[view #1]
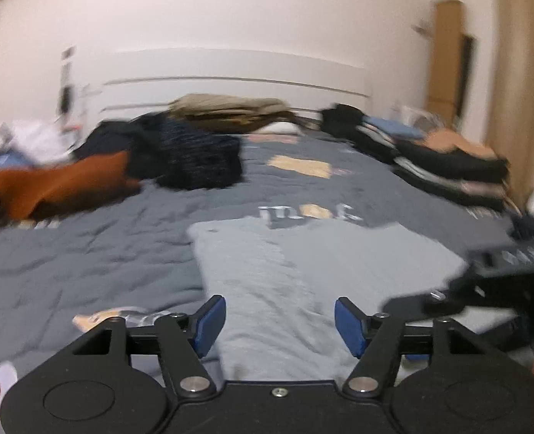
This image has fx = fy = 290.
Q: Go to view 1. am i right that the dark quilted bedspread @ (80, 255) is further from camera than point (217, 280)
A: Yep
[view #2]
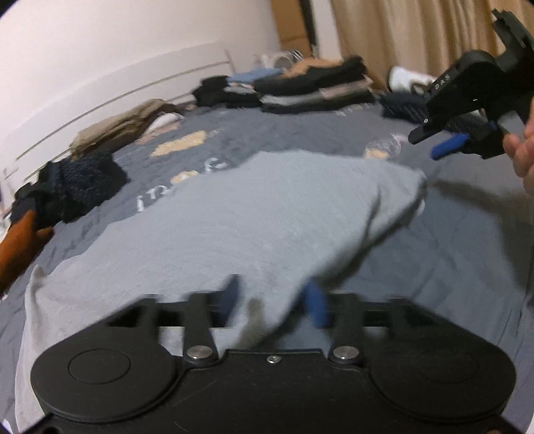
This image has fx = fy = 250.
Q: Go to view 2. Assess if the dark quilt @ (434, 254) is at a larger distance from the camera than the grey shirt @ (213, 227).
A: Nope
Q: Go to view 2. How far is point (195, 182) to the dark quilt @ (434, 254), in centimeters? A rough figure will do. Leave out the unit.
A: 34
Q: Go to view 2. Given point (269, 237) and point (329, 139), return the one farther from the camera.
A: point (329, 139)
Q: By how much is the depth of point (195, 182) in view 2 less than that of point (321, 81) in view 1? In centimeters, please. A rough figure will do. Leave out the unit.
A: 131
